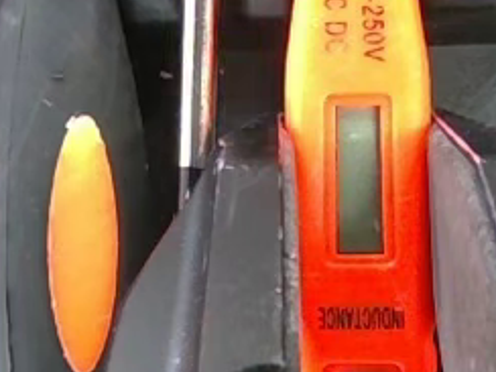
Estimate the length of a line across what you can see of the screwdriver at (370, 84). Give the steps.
Actual size ≈ 1.7 cm
Edge pixels: (286, 87), (430, 83)
Apparent size = √((430 − 286)² + (87 − 83)²) = 144 px
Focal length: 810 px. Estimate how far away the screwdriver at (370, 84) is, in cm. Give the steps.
Distance = focal length × actual size ÷ apparent size = 810 × 1.7 ÷ 144 = 9.6 cm
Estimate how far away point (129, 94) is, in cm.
10.8
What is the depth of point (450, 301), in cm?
8.4
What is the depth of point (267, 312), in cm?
6.4
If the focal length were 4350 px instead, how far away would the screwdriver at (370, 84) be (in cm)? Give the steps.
Distance = focal length × actual size ÷ apparent size = 4350 × 1.7 ÷ 144 = 51.4 cm
